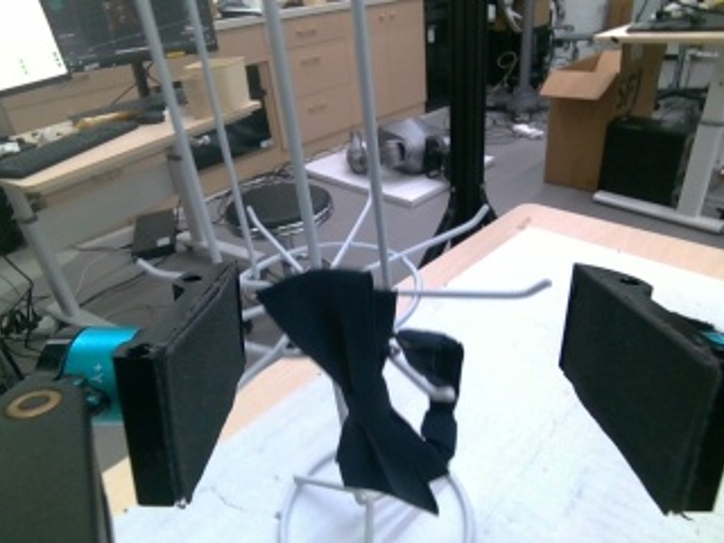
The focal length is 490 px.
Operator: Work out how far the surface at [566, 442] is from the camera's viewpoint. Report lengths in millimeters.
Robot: 396 mm.
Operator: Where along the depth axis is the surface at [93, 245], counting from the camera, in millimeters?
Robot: 2353 mm.
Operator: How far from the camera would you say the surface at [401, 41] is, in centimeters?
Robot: 327.8 cm.
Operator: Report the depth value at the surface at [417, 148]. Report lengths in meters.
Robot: 2.458 m.
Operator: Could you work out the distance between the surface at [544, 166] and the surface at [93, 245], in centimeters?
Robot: 234.3 cm.
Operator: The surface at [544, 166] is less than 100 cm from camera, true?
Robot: No.
